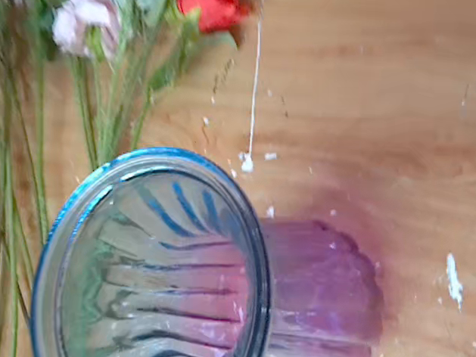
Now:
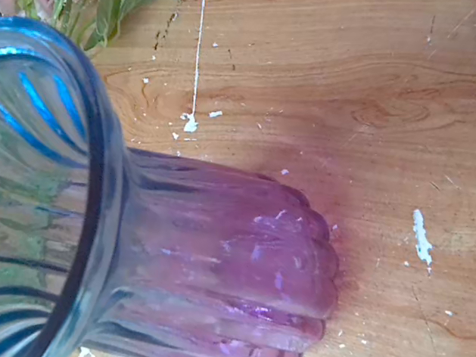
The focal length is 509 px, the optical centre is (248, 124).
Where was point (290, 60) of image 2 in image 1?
[338, 112]
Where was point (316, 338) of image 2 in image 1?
out of view
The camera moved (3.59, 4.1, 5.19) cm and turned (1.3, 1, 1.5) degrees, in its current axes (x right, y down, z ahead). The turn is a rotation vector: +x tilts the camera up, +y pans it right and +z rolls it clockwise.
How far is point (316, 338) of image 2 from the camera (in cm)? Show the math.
In image 1: out of view, so can't triangulate
Estimated depth ≈ 27.8 cm
